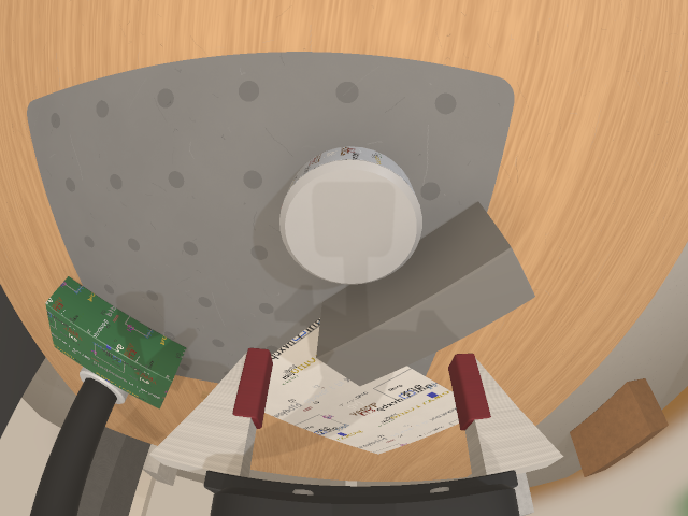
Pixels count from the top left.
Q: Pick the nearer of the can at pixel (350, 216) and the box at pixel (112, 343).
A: The can.
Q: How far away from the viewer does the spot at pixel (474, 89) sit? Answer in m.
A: 0.162 m.
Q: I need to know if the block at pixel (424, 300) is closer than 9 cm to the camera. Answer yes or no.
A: No.
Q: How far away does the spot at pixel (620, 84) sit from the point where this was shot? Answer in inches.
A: 5.6 in.
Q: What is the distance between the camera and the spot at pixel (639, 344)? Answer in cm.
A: 134.6 cm.
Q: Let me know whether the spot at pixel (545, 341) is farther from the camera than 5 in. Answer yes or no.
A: Yes.
